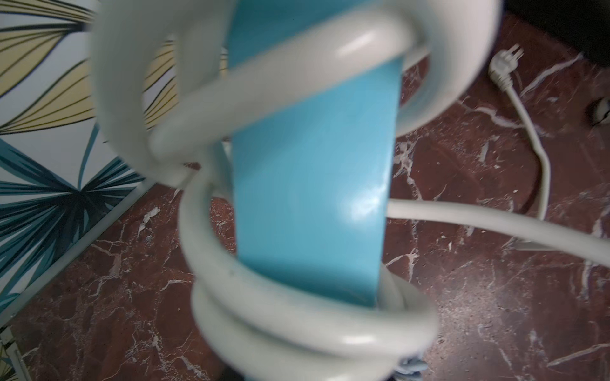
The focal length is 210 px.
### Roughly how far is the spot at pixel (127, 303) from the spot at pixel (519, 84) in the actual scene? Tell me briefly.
Looks like 713 mm.

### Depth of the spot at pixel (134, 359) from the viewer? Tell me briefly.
Depth: 327 mm.

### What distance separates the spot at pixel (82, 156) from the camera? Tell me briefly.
Roughly 301 mm.

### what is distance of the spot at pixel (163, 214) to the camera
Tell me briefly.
It's roughly 366 mm from the lens.

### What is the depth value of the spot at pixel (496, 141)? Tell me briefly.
Roughly 330 mm from the viewpoint.

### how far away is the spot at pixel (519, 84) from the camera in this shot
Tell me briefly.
Approximately 342 mm.

